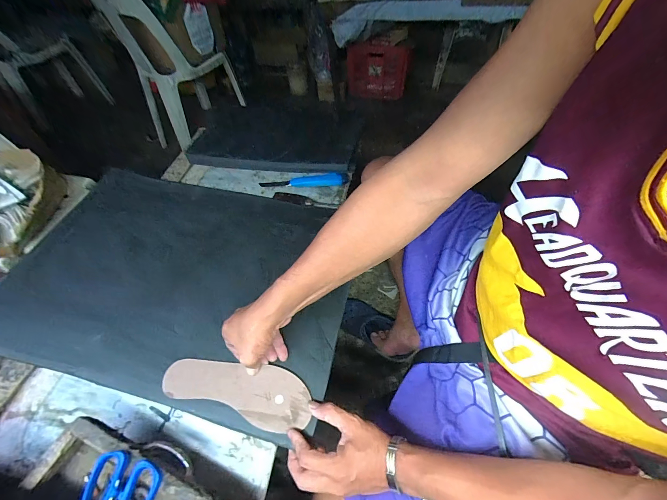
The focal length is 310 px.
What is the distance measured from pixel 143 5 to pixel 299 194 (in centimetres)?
102.2

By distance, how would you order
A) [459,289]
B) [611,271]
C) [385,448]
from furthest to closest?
1. [459,289]
2. [385,448]
3. [611,271]

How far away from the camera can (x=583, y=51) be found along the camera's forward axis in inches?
8.59

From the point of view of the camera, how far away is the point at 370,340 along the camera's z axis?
978mm

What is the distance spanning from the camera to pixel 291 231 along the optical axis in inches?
26.71

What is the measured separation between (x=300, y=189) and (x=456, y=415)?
573 millimetres

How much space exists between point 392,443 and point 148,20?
1.592m

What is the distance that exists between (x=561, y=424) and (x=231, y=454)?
448 millimetres

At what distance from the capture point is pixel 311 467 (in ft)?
1.251

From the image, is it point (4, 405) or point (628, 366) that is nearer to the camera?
point (628, 366)

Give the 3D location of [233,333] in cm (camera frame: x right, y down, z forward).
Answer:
(-13.9, 11.6, 42.5)

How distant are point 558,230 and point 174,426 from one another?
0.568 metres

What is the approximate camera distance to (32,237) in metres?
0.843

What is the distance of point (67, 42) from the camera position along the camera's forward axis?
162.2 cm

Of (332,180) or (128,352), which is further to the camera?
(332,180)

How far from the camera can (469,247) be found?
56.5cm

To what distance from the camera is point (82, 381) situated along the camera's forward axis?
0.523 metres

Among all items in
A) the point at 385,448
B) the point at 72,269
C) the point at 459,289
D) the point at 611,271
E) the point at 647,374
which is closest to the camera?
the point at 647,374

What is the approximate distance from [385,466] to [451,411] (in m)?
0.125

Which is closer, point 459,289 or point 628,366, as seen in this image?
point 628,366

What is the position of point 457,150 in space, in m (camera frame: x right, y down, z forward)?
(0.120, -0.097, 0.298)

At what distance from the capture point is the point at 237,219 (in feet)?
2.322

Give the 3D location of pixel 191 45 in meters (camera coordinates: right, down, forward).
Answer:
(-0.641, -0.924, 1.382)
